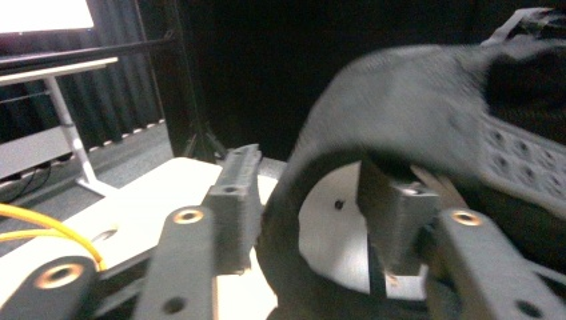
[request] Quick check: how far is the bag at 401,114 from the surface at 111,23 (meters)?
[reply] 2.5 m
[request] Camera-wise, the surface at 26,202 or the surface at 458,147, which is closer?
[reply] The surface at 458,147
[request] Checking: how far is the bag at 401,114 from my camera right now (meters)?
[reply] 0.1 m
